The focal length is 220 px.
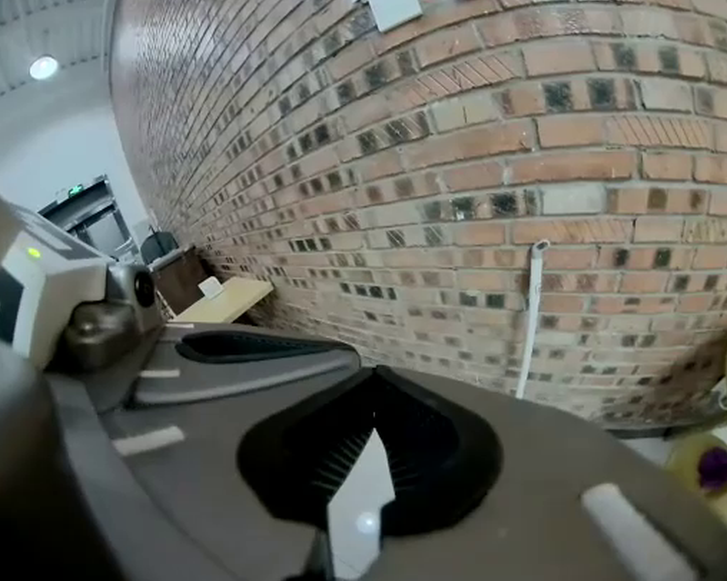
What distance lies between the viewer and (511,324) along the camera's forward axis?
1.591 feet

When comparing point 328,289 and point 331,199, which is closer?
point 331,199

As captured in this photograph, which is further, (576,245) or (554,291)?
(554,291)

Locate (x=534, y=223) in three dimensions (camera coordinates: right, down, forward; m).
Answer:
(0.324, -0.119, 0.324)

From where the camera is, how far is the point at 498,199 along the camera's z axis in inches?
13.30

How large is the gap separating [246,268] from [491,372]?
51.85 inches

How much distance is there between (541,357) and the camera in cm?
48.6

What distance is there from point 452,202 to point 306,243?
518 mm

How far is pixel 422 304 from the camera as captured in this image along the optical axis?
0.614 metres

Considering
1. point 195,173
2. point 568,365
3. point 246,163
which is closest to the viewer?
point 568,365

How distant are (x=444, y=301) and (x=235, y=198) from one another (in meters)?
0.946

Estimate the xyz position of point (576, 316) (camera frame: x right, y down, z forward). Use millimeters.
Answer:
(488, 78, 371)

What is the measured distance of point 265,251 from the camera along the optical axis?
0.952 metres

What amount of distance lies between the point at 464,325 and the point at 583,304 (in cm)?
31.1

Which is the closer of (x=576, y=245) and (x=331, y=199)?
(x=576, y=245)

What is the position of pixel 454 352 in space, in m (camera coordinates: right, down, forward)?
(0.295, 0.211, 0.672)

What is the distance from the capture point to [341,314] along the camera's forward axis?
899 mm

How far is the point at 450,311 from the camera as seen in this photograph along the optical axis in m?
0.573

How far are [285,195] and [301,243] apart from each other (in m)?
0.182

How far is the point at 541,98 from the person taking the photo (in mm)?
191

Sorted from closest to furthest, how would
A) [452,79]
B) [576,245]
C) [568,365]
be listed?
[452,79] → [576,245] → [568,365]

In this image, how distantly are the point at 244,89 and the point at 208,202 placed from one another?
0.777 metres

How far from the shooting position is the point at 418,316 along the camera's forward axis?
0.659 meters
